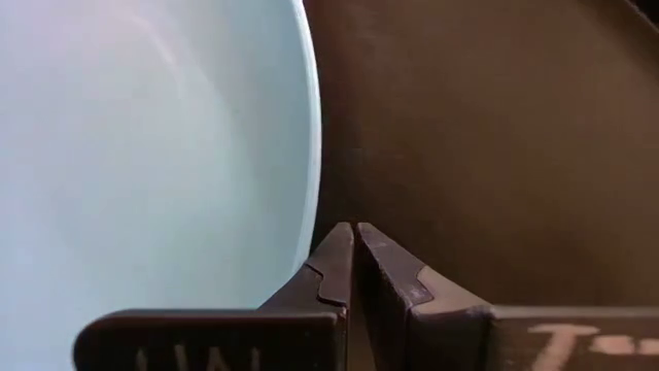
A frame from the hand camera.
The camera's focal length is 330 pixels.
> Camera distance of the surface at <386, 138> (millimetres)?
119 millimetres or so.
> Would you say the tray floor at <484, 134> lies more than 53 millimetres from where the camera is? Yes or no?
yes
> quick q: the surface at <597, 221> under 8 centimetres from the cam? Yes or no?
no
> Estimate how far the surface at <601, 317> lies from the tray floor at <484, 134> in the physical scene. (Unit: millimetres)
Estimated: 87 millimetres.
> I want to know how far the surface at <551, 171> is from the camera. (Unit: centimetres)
The camera is 10.8 centimetres from the surface at <551, 171>.
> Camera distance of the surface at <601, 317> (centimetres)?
The surface at <601, 317> sits about 3.5 centimetres away.
